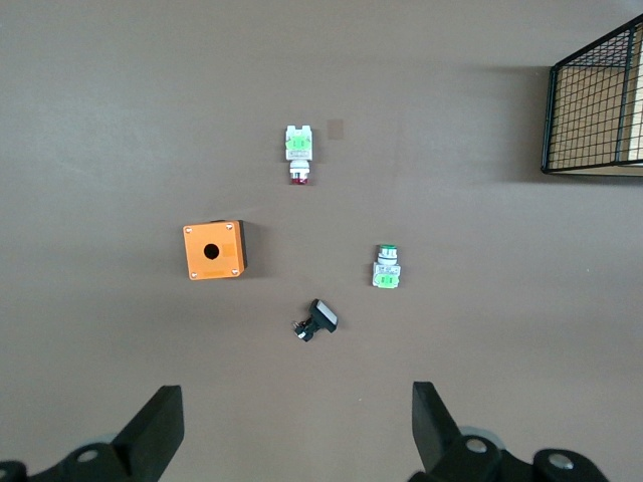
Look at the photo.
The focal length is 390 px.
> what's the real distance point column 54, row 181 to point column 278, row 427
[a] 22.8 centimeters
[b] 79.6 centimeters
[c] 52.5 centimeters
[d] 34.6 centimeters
[c] 52.5 centimeters
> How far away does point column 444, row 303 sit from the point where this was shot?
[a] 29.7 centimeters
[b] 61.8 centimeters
[b] 61.8 centimeters
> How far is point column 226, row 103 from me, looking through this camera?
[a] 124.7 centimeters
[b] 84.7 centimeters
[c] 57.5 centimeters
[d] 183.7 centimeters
[c] 57.5 centimeters
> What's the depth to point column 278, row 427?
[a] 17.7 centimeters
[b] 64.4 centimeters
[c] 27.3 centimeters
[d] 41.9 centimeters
[b] 64.4 centimeters
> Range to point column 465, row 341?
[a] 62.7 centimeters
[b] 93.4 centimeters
[a] 62.7 centimeters
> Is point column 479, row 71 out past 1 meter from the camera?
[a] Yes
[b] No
[b] No
